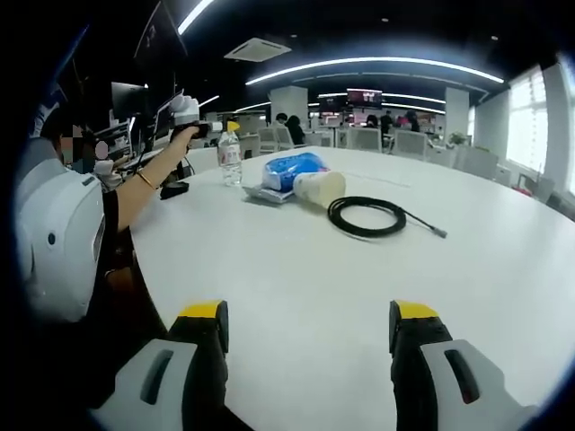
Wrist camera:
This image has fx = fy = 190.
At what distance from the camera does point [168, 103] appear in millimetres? Point [168, 103] sits about 592 mm away.
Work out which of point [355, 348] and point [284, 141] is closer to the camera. The nearer one is point [355, 348].
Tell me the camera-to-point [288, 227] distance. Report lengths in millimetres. Estimated at 297 mm.
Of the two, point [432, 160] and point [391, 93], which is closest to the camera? That would be point [432, 160].
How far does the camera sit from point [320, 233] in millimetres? Somewhere near 280 mm.
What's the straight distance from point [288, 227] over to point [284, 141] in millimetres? It comes to 3239 mm.
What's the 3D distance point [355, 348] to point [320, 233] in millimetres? Best guess: 178 mm.
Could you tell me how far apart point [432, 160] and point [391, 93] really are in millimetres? They're about 3349 mm apart.
